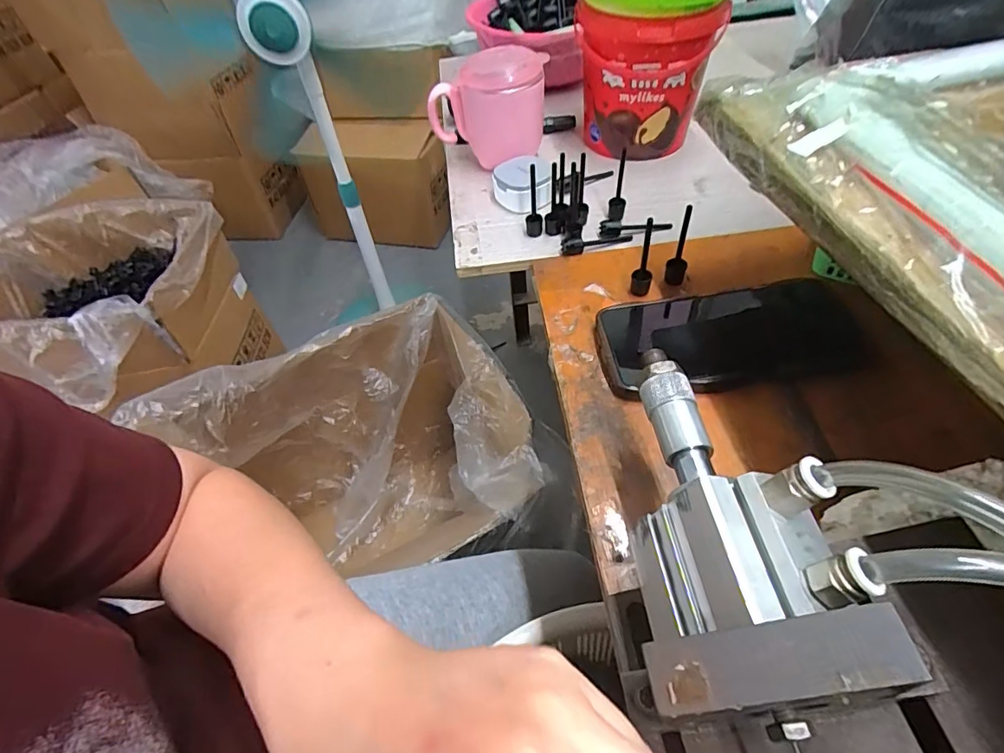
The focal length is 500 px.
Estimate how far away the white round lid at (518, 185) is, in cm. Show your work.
Endpoints: (492, 185), (550, 185)
Physical span ≈ 5.6 cm
Span in the image = 550 - 492 = 58 px
Depth = focal length × physical span / span in the image = 500 × 5.6 / 58 = 48.3 cm
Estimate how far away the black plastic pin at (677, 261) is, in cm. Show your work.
Endpoints: (690, 205), (671, 286)
Physical span ≈ 6.1 cm
Span in the image = √((690 - 671)² + (286 - 205)²) = 83 px
Depth = focal length × physical span / span in the image = 500 × 6.1 / 83 = 36.7 cm
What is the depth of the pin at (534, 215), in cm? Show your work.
Endpoints: (534, 164), (533, 238)
Physical span ≈ 6.3 cm
Span in the image = √((534 - 533)² + (238 - 164)²) = 74 px
Depth = focal length × physical span / span in the image = 500 × 6.3 / 74 = 42.6 cm
